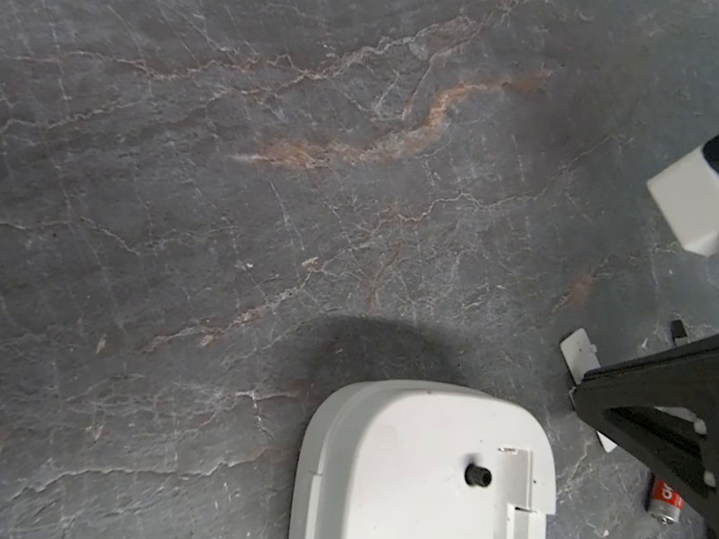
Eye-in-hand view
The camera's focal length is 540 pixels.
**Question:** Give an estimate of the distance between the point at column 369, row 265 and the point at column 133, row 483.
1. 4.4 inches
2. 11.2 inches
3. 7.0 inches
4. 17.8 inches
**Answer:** 1.

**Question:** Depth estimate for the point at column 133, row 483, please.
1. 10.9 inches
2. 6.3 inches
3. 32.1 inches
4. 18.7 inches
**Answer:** 2.

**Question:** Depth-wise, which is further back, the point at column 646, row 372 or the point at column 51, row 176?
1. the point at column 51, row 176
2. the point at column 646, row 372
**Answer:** 2.

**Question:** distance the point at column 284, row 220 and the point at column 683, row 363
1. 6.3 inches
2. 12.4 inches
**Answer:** 1.

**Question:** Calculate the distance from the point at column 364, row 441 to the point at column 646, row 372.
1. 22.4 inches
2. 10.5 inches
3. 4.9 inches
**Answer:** 3.

